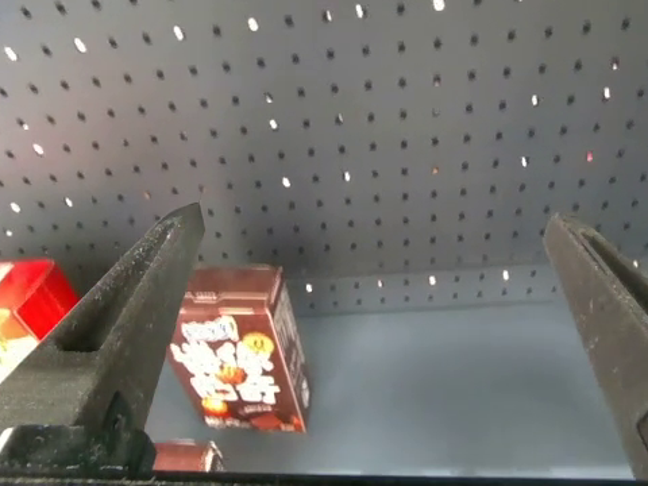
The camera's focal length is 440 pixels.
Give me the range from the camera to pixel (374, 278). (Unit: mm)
Depth: 449 mm.
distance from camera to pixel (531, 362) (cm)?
Approximately 40 cm.
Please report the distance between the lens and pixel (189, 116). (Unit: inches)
Depth: 14 in.
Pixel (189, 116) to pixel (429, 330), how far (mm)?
roughly 300 mm
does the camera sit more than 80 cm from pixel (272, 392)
Nope.
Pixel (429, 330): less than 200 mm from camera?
Nope.
